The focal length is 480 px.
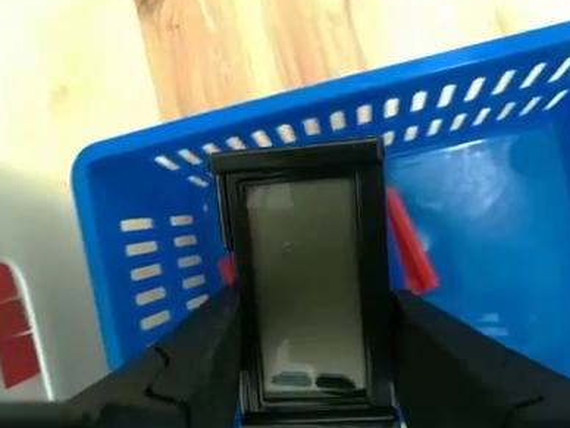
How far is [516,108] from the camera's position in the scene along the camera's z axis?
0.143 meters

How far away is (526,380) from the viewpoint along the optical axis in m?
0.065

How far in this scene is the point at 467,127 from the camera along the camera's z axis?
152 mm

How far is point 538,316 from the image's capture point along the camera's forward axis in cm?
15.5

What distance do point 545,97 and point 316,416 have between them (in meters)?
0.110

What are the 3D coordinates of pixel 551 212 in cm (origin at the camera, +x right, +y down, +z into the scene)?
(8.6, 0.0, 15.5)

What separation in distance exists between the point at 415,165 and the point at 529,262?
0.159 feet

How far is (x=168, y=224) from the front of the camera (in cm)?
15.0

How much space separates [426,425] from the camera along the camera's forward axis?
3.23 inches

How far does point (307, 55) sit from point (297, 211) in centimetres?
9.3

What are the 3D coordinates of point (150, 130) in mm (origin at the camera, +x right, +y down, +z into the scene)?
(-34, -21, 119)

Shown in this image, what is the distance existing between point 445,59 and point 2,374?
0.417 ft

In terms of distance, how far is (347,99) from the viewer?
114mm

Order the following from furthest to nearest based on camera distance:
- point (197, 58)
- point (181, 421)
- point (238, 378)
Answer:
point (197, 58)
point (238, 378)
point (181, 421)

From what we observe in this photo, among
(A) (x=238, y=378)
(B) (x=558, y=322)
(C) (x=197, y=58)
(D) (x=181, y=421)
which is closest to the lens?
(D) (x=181, y=421)

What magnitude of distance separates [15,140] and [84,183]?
0.091 metres

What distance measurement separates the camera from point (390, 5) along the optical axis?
0.546 ft

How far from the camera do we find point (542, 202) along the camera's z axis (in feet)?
0.510

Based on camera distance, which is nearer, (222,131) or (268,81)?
(222,131)

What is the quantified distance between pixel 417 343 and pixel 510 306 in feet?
0.290

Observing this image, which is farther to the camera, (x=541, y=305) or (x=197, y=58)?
(x=197, y=58)

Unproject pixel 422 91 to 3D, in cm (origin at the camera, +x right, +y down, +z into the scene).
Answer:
(3.3, -3.0, 11.7)

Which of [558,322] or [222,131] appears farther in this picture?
[558,322]
